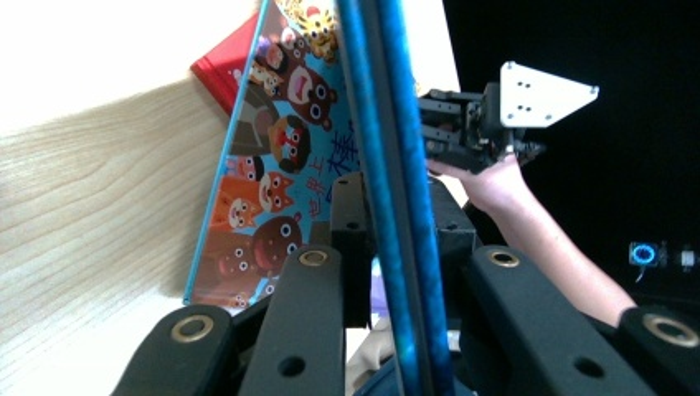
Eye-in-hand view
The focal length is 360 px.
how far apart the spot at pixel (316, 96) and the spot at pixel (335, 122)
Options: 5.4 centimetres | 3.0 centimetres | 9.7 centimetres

3.0 centimetres

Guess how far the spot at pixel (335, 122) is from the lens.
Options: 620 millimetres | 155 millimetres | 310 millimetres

310 millimetres

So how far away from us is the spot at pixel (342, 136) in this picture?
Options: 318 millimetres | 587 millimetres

318 millimetres

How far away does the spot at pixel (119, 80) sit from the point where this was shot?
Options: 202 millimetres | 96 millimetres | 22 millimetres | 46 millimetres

202 millimetres

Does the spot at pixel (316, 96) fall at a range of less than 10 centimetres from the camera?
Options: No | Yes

No

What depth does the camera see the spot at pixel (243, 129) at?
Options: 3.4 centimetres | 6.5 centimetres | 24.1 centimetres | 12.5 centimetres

24.1 centimetres

